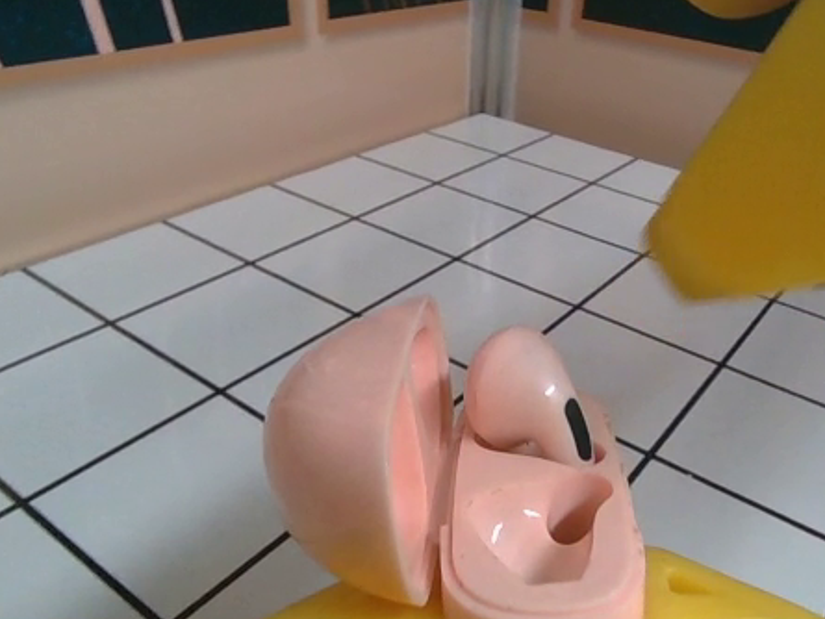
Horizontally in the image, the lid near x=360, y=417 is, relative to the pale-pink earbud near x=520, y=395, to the left.
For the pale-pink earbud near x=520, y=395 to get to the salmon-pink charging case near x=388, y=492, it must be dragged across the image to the left.
